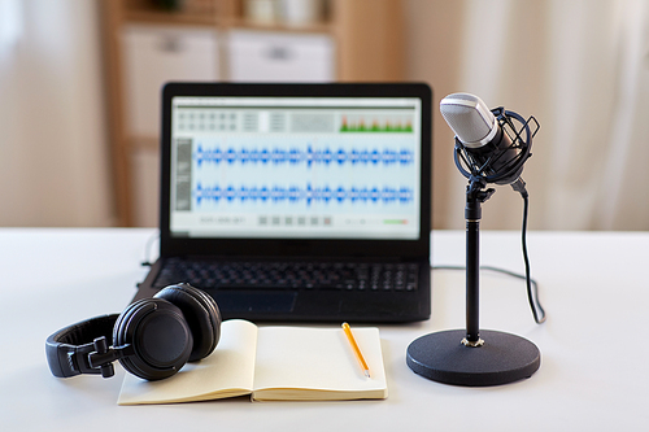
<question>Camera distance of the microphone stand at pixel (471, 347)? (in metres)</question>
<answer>1.11 m.</answer>
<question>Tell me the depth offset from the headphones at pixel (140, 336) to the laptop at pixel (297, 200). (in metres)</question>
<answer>0.45 m.</answer>
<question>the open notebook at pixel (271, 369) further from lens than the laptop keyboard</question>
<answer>No.</answer>
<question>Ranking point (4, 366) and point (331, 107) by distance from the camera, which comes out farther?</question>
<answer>Point (331, 107).</answer>
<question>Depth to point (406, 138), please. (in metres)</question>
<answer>1.47 m.</answer>
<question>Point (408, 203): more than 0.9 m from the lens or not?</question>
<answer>Yes.</answer>
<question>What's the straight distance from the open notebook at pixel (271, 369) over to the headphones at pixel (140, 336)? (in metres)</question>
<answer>0.15 m.</answer>
